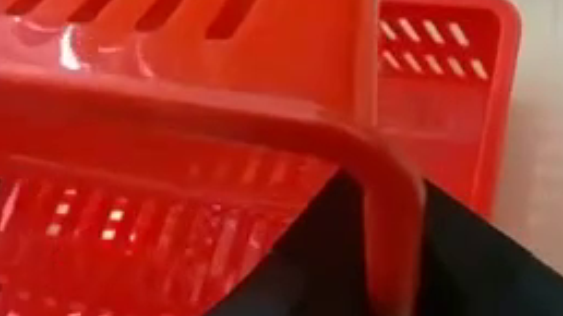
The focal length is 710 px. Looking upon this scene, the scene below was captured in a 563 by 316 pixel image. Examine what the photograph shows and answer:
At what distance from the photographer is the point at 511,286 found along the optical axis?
0.069 meters

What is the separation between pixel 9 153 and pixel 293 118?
0.454 feet

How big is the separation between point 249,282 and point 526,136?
0.163 meters

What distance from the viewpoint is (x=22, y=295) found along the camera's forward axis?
165 mm

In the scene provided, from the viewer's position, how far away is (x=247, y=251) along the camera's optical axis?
16.2 centimetres

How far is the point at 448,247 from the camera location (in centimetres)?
7.7

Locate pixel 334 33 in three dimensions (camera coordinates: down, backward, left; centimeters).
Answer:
(-1.3, -7.5, -0.6)

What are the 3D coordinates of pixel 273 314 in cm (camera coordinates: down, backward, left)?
(1.4, -6.4, 0.1)

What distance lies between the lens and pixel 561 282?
0.068m

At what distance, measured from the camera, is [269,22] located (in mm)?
75

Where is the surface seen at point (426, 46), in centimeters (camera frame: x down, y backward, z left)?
(-3.0, -18.4, -3.9)

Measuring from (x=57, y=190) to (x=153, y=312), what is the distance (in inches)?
1.57

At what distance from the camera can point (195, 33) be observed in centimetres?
7.3

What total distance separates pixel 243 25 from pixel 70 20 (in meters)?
0.018

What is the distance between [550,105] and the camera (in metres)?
0.210

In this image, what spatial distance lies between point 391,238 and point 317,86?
0.057ft

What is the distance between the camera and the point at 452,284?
0.071 m
